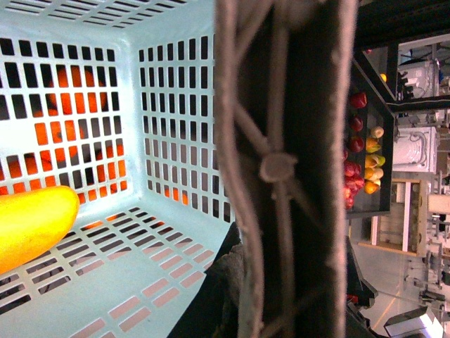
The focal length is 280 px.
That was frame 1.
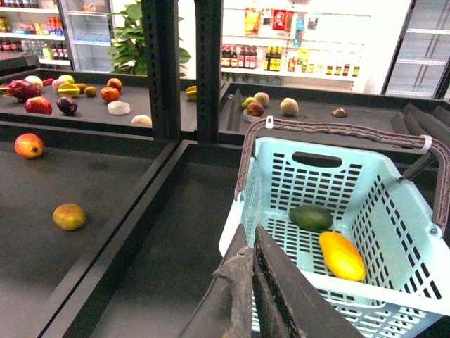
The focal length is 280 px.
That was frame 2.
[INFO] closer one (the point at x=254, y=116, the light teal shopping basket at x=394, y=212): the light teal shopping basket at x=394, y=212
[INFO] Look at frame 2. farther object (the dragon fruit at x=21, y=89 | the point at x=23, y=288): the dragon fruit at x=21, y=89
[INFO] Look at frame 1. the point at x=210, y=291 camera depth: 6.6 cm
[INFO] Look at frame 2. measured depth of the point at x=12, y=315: 45.7 cm
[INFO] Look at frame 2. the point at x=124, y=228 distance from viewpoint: 56.4 cm
